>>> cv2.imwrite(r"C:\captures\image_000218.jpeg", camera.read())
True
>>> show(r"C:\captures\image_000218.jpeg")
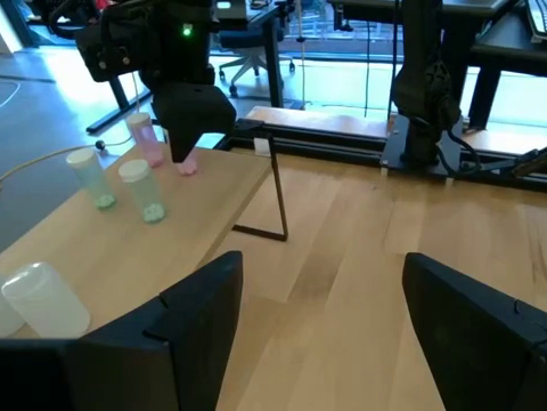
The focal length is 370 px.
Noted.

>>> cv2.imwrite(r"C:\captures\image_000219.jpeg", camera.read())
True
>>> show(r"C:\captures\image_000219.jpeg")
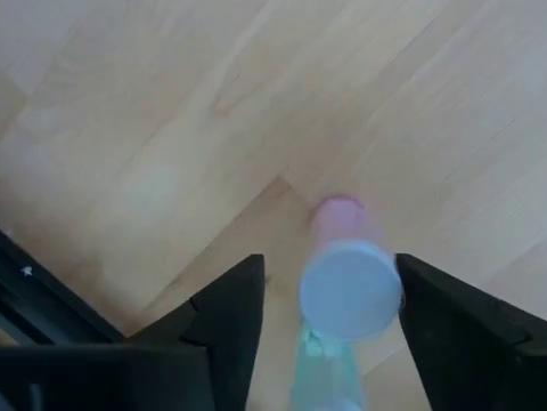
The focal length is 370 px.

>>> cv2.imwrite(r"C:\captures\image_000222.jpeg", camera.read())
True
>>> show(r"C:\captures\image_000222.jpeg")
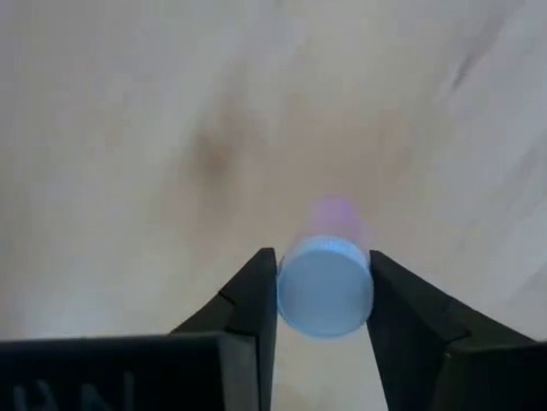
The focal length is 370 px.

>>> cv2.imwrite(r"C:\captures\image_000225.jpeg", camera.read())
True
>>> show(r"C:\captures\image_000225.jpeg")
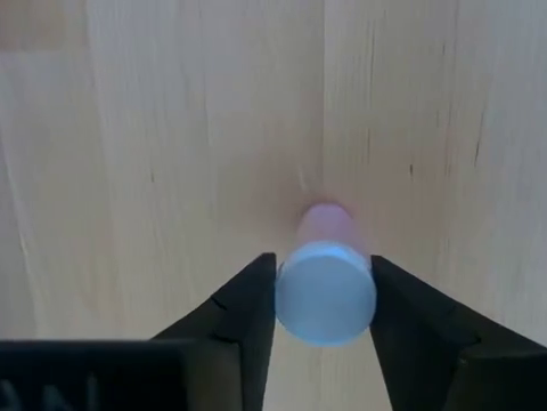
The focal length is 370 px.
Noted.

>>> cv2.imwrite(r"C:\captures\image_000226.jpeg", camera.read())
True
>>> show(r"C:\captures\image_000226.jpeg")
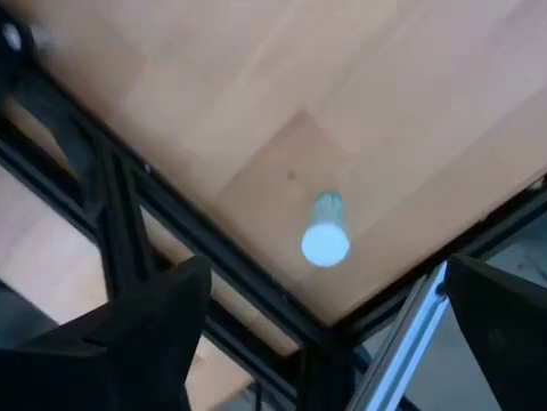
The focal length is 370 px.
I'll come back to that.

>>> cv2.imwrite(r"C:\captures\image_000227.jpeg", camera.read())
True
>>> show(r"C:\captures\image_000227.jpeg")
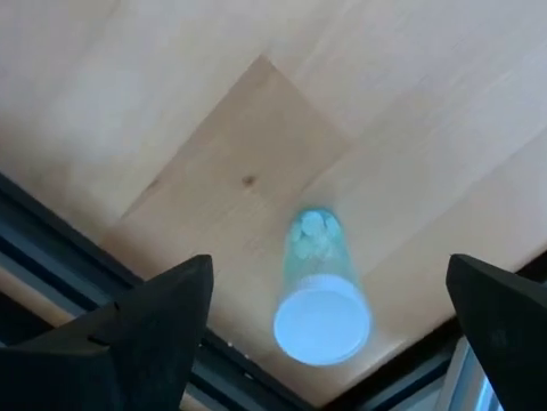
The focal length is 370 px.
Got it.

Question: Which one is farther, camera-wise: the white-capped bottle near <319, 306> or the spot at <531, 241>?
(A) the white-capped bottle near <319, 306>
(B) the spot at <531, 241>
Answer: (B)

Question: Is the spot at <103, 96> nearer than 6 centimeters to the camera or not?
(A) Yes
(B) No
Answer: (B)

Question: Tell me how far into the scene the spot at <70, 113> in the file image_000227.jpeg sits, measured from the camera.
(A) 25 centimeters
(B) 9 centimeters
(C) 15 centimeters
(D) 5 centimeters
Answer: (C)

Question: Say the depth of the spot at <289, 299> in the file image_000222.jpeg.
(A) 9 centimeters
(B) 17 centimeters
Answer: (A)

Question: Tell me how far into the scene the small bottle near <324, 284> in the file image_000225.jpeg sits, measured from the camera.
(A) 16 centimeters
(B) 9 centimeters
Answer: (B)

